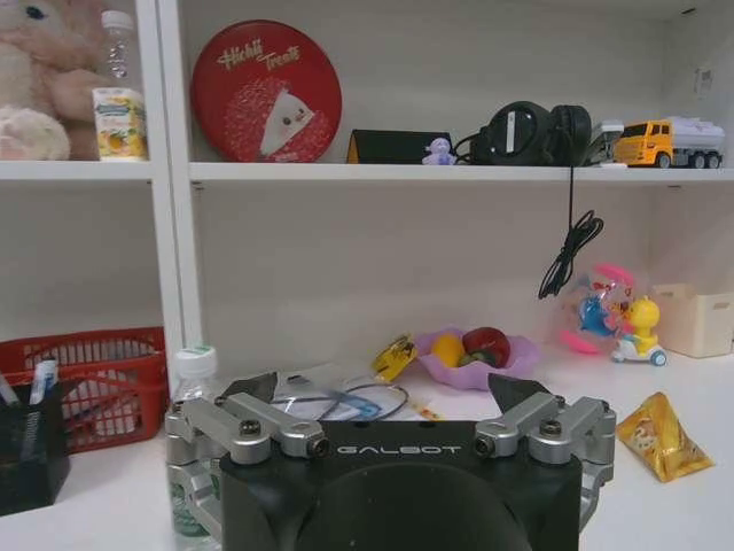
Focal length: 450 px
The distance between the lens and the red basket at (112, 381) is 52.8 cm.
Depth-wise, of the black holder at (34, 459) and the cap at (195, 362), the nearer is the cap.
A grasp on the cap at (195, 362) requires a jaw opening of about 2.9 cm.
